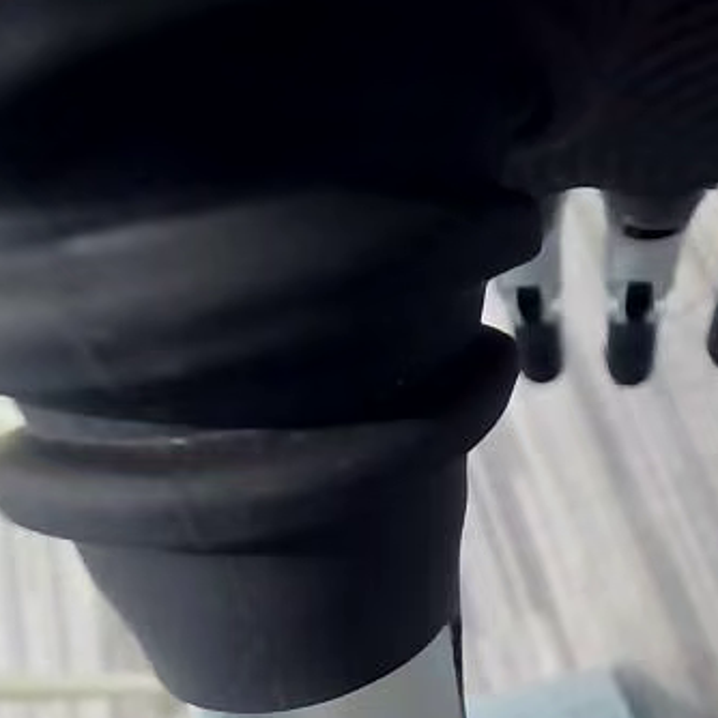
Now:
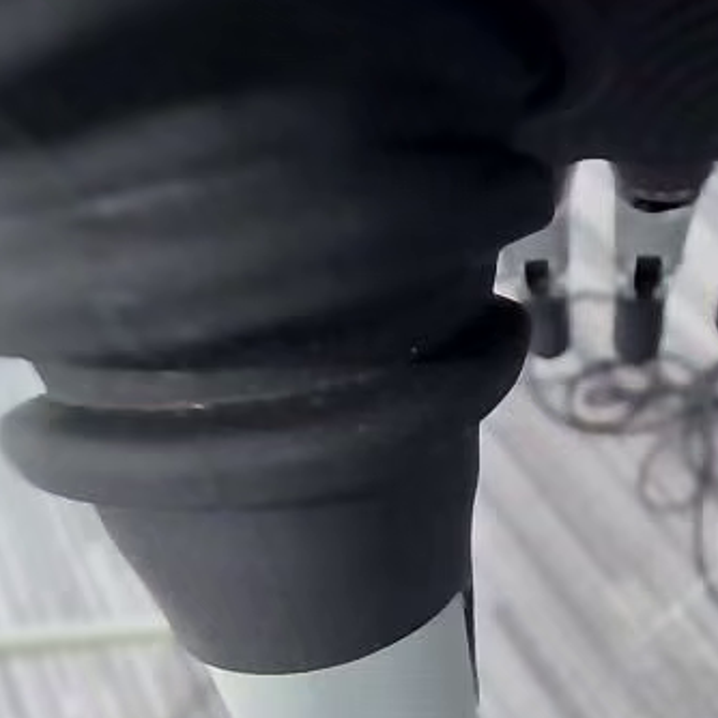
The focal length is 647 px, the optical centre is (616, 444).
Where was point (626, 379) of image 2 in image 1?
out of view
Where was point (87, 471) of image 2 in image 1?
on the gripper
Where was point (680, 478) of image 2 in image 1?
out of view
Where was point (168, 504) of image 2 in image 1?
on the gripper
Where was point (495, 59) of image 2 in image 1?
on the gripper
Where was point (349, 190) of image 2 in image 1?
on the gripper
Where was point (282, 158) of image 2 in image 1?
on the gripper
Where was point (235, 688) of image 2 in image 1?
on the gripper
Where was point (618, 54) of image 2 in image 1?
on the gripper
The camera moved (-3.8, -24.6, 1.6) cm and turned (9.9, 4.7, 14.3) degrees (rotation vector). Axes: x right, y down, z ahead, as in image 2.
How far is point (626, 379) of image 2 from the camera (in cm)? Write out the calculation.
Same point in image 1: out of view, so can't triangulate
Depth ≈ 72.1 cm
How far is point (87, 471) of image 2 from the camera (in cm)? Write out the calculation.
Same point in image 1: it moves with the camera, so can't triangulate
Depth ≈ 4.9 cm
